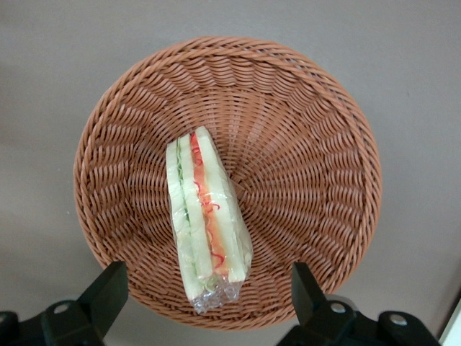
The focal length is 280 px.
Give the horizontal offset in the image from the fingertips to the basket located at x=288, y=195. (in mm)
right 74
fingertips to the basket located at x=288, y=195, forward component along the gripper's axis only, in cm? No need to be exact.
14
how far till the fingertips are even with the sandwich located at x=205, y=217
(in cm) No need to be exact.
7
